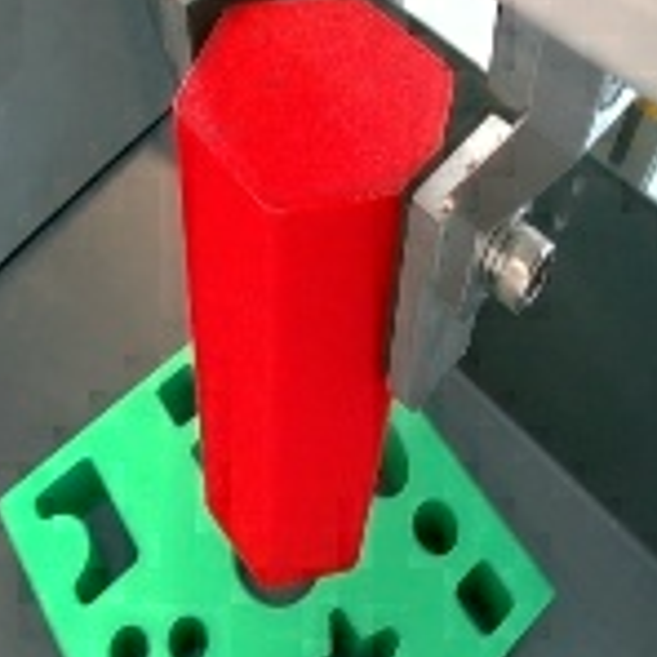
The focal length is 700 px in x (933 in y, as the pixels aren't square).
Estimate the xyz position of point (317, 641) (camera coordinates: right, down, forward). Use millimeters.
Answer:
(-6, 128, 369)

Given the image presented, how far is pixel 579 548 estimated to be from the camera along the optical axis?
0.455 metres

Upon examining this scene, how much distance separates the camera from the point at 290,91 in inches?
5.19

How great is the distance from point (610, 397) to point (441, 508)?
120 mm

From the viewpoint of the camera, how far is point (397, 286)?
133mm

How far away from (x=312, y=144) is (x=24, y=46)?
488 mm

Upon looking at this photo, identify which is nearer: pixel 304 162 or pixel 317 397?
pixel 304 162

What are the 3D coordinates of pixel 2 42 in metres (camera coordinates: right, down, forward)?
(-0.248, -0.163, 0.521)

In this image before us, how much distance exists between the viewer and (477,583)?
410 millimetres

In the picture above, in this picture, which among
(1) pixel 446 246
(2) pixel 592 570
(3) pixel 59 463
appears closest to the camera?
(1) pixel 446 246

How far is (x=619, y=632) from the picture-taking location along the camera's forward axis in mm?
432

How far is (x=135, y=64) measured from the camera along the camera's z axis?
581 millimetres

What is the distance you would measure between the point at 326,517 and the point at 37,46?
0.472 metres

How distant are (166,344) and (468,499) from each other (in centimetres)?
23.1

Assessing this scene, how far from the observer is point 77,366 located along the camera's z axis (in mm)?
489

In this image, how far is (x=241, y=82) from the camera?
0.133 m

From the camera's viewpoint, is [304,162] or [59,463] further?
[59,463]

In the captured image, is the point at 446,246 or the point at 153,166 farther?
the point at 153,166

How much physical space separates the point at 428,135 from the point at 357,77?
18 millimetres

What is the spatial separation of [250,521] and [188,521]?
0.771 feet

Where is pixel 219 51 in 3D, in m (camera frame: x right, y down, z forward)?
(-0.022, -0.041, 0.139)

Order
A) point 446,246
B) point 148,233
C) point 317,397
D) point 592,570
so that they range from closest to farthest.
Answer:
point 446,246 → point 317,397 → point 592,570 → point 148,233

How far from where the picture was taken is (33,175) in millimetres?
533
